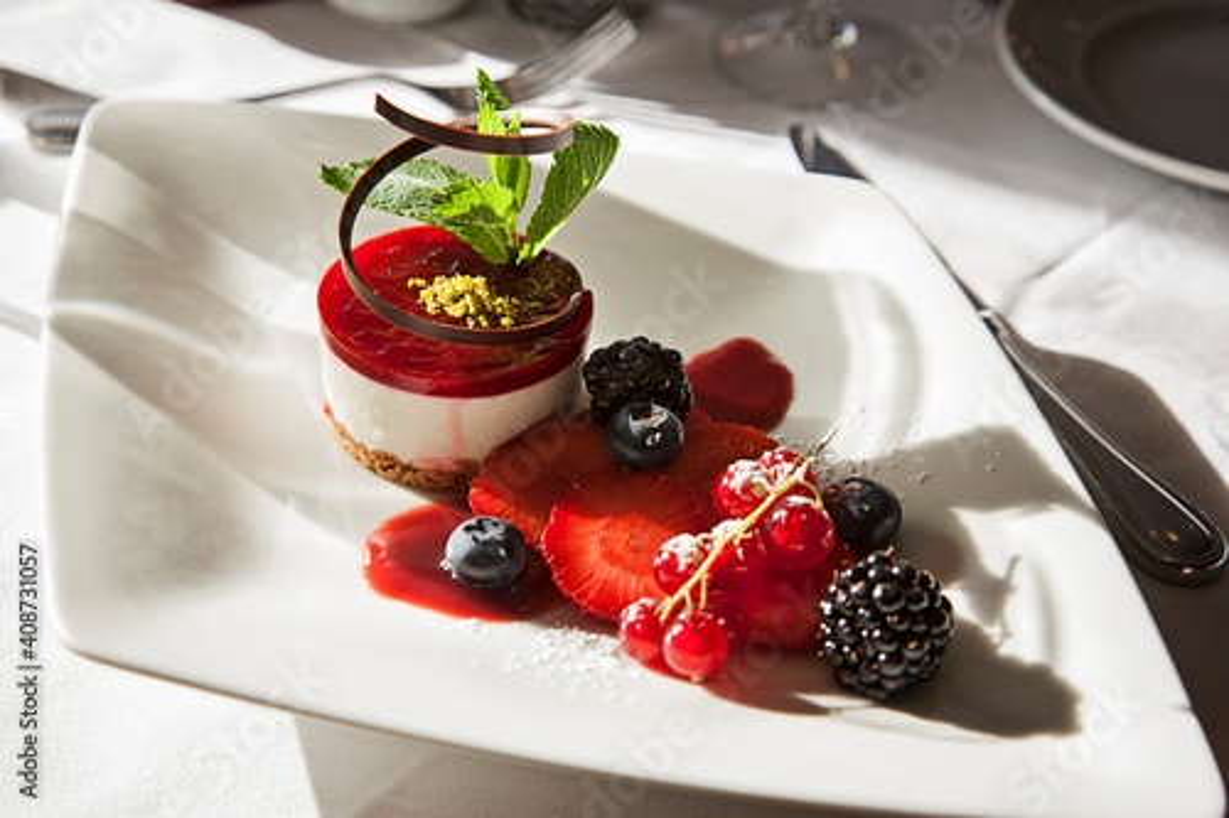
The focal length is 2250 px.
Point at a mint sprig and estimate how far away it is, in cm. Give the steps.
Pixel: (497, 192)
Opposite edges: (325, 183), (605, 173)
Apparent span = sqrt((605 - 325)^2 + (183 - 173)^2) = 280 px
Physical span ≈ 5.7 cm
Distance from the camera = focal length * physical span / apparent span = 2250 * 5.7 / 280 = 45.8 cm
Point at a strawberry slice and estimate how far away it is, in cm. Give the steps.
Pixel: (615, 536)
Opposite edges: (561, 590), (672, 480)
Apparent span = sqrt((672 - 561)^2 + (590 - 480)^2) = 156 px
Physical span ≈ 3.0 cm
Distance from the camera = focal length * physical span / apparent span = 2250 * 3.0 / 156 = 43.3 cm
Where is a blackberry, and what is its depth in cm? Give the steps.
Pixel: (886, 625)
Opposite edges: (868, 696), (900, 561)
Apparent span = sqrt((900 - 868)^2 + (696 - 561)^2) = 139 px
Physical span ≈ 2.4 cm
Distance from the camera = focal length * physical span / apparent span = 2250 * 2.4 / 139 = 38.8 cm
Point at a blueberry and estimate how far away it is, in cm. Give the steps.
Pixel: (485, 551)
Opposite edges: (446, 551), (527, 551)
Apparent span = 527 - 446 = 81 px
Physical span ≈ 1.5 cm
Distance from the camera = focal length * physical span / apparent span = 2250 * 1.5 / 81 = 41.7 cm
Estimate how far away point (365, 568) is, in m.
0.44
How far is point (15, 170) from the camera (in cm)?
54.8
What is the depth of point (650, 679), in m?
0.41
